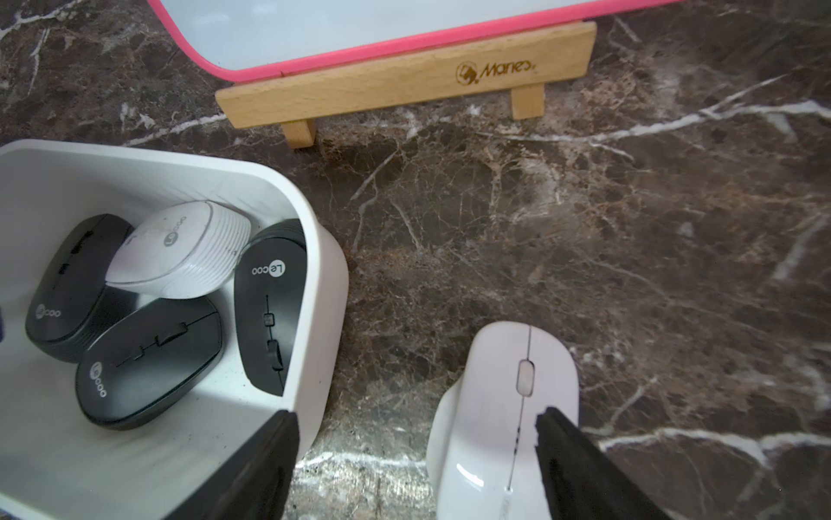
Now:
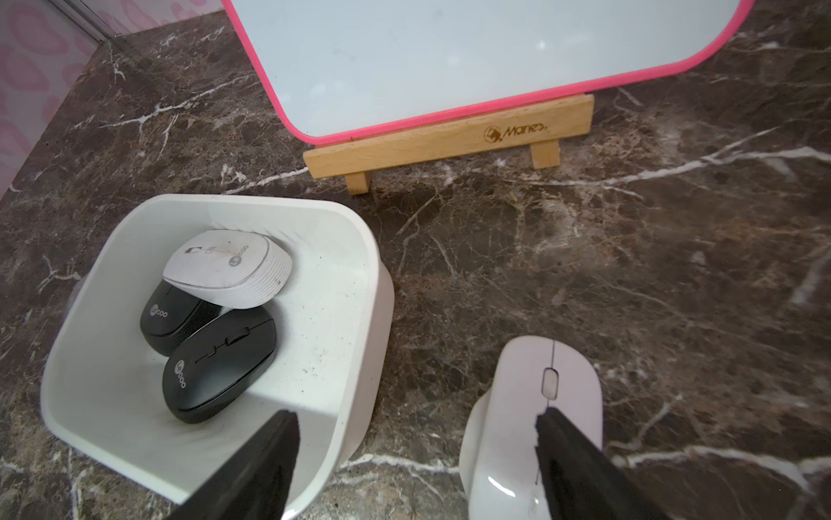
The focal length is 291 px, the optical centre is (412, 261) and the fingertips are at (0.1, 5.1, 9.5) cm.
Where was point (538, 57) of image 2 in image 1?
out of view
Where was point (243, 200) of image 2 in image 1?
[137, 155]
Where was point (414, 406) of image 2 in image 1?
[377, 399]
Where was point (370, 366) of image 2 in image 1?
[318, 357]
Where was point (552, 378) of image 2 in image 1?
[528, 371]
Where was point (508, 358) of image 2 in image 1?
[480, 346]
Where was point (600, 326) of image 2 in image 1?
[578, 307]
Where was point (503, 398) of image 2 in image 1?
[475, 389]
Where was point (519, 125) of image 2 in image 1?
[500, 63]
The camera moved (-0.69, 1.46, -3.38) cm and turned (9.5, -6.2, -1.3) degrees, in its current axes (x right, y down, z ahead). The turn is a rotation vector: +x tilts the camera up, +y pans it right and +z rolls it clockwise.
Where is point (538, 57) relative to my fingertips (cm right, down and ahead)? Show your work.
In image 1: out of view, so can't triangulate
Depth by eye ≈ 17.1 cm
Right of the camera ≈ 7.4 cm
Down from the camera ≈ -11.2 cm
From the fingertips = (right, down, depth) - fingertips = (7.4, -11.2, 17.1) - (0.1, 5.1, 9.5) = (7.3, -16.3, 7.6) cm
Would the fingertips close on that exact spot? no
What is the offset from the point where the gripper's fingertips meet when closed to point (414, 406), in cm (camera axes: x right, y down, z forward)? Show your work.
In image 1: (377, 399)
Lens distortion: small
With the camera's turn undone = (377, 399) rotated by (-9.5, 6.2, 1.3) degrees = (403, 462)
Parallax in y = 462 - 406 = 56 px
Pixels from centre = 462 - 261 = 201 px
Depth = (focal length * move down - pixels from centre * move ahead) / parallax = (291 * 1.46 - 201 * (-3.38)) / 56 = (424.86 - (-679.38)) / 56 = 1104.24 / 56 = 19.7 cm
Right of the camera ≈ 0.2 cm
Down from the camera ≈ 9.1 cm
From the fingertips = (right, down, depth) - fingertips = (0.2, 9.1, 19.7) - (0.1, 5.1, 9.5) = (0.1, 4.0, 10.2) cm
Would the fingertips close on that exact spot? no
